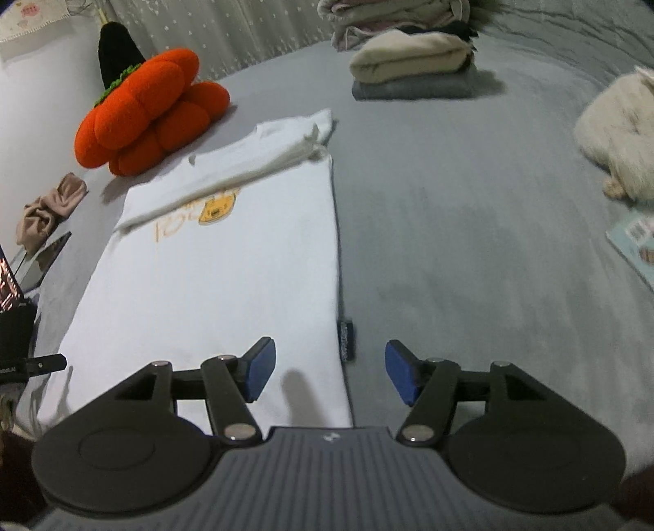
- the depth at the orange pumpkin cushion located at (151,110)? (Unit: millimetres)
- Roughly 478 millimetres.
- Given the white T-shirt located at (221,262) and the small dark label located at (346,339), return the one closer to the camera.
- The small dark label.
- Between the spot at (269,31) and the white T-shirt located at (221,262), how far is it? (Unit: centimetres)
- Roughly 235.1 centimetres.
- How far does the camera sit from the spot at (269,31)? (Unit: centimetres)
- Roughly 173.3 centimetres.
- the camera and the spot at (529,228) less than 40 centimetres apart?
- Yes.
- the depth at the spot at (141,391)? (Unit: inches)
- Roughly 2.9 inches.
